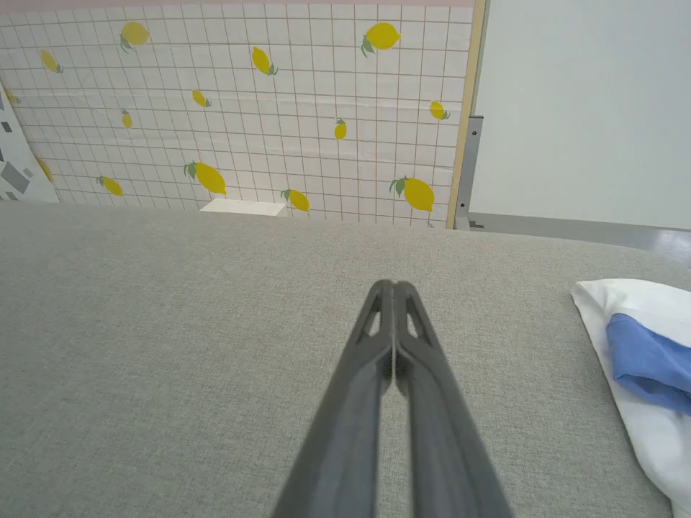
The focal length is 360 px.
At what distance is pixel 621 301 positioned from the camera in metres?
0.267

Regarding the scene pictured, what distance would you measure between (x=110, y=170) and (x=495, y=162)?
1.154 metres

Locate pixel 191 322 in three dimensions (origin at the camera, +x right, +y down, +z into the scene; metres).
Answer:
(-0.126, 0.053, 0.306)

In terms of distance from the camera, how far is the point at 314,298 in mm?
325

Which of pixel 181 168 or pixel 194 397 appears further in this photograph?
pixel 181 168

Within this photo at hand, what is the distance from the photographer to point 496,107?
91.7cm

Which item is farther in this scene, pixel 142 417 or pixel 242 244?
pixel 242 244

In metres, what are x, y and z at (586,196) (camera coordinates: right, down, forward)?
(0.714, -0.187, 0.982)

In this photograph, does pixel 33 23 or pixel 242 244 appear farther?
pixel 33 23

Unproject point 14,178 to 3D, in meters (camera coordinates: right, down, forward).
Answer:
(-1.102, -0.271, 1.246)

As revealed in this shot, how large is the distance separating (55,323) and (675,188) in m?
1.350

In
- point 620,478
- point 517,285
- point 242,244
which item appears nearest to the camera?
point 620,478

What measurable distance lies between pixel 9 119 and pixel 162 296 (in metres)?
1.212

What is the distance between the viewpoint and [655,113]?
0.827 meters

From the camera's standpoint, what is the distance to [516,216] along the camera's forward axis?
1.088 metres

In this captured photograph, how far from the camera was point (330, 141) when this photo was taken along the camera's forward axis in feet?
2.991

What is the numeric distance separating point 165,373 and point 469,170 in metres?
0.956

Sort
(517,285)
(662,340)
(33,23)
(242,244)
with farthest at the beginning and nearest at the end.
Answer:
(33,23), (242,244), (517,285), (662,340)

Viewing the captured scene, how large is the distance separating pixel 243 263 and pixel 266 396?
0.548 feet

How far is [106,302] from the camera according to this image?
33.3 cm

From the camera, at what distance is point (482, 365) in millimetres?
255

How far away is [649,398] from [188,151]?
1.103m

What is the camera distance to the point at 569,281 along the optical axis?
1.129 feet
